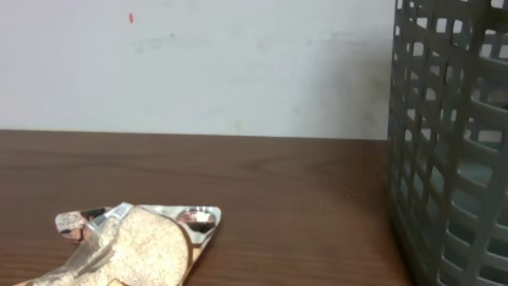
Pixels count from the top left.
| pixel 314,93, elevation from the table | 3 inches |
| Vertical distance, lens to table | 10 inches |
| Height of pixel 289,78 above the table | 4 inches |
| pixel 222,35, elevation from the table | 6 inches |
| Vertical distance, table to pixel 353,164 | 0 inches |
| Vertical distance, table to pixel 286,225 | 0 inches |
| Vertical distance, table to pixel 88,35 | 6 inches |
